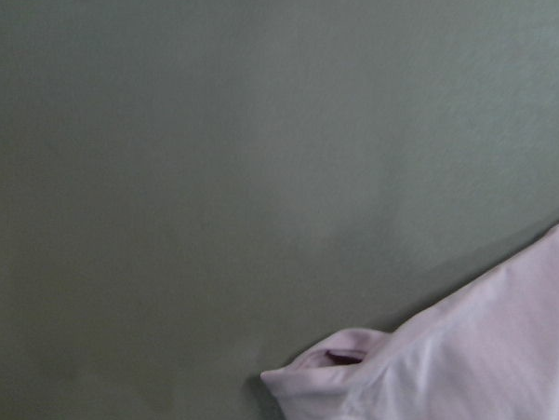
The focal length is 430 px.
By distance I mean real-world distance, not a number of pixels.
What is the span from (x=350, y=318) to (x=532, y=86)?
130mm

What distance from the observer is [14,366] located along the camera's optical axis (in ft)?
0.561

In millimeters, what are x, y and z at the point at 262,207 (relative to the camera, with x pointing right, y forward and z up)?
(-7, 181, 1)

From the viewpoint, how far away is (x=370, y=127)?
0.609ft

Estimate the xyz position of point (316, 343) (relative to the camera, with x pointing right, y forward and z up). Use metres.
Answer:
(0.015, 0.176, -0.054)

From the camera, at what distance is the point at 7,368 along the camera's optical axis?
0.171 m

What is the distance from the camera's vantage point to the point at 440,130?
0.612ft

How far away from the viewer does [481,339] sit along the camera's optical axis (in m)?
0.174

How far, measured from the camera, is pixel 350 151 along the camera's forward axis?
0.184 m

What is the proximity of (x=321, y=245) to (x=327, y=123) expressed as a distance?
52 mm

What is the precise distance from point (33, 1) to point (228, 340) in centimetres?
16.6

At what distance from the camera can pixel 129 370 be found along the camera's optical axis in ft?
0.566

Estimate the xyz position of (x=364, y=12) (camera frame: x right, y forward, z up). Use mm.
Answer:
(38, 191, 88)

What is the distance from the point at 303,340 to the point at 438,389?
56mm

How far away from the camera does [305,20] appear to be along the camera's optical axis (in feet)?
0.623

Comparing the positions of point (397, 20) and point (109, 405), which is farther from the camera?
point (397, 20)

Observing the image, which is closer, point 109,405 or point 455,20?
point 109,405

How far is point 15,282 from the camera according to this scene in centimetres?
17.4

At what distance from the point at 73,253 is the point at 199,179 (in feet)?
0.194

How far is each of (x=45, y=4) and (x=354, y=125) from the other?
14.3 centimetres
